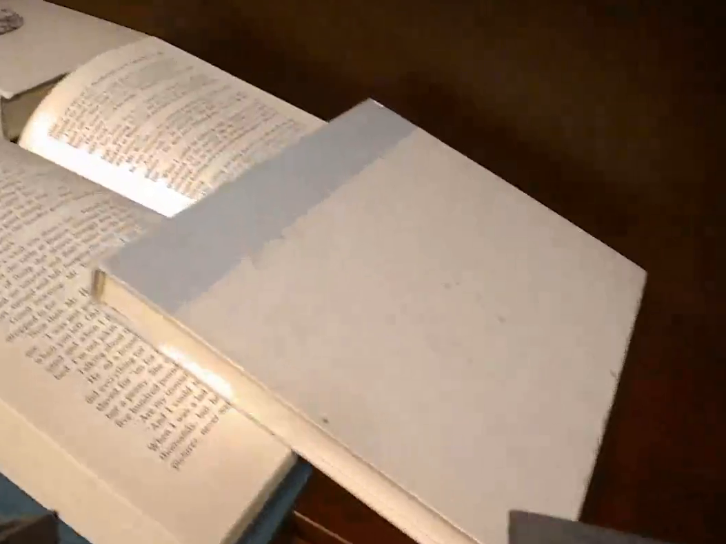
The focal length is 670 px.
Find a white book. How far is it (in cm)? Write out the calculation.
Position in the image: (416, 326)
Edge pixels: (228, 184), (595, 454)
Apparent size = sqrt((595 - 228)^2 + (454 - 184)^2) = 456 px
True size ≈ 19.6 cm
Depth = focal length * true size / apparent size = 670 * 19.6 / 456 = 28.8 cm
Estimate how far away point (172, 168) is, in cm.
35.1
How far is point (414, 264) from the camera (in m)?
0.304
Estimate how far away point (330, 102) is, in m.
0.461
